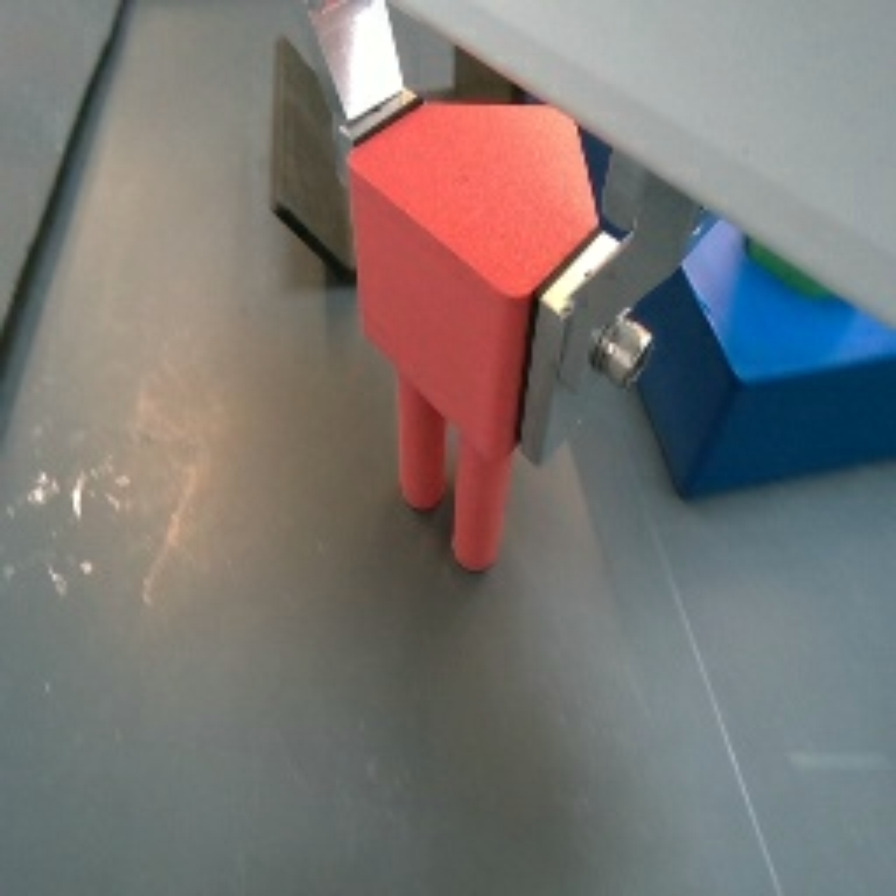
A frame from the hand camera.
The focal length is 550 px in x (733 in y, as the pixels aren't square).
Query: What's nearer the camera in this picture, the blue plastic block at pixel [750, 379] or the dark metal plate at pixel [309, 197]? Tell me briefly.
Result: Closer: the blue plastic block
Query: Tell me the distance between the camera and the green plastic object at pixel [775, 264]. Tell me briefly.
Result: 182 mm, roughly.
